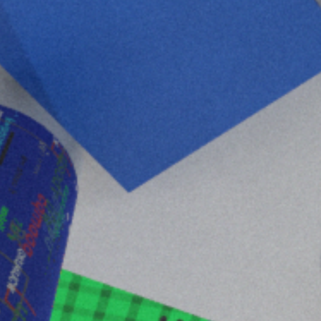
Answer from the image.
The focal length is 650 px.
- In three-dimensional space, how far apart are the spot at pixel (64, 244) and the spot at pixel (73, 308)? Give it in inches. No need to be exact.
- about 3 inches
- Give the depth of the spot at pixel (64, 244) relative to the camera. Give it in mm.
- about 184 millimetres
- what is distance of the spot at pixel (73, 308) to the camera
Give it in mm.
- about 260 millimetres
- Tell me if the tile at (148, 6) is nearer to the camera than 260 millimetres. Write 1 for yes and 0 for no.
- 1
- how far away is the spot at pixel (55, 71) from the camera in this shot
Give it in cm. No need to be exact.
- about 19 centimetres
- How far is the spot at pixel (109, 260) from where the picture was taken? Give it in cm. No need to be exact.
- about 24 centimetres
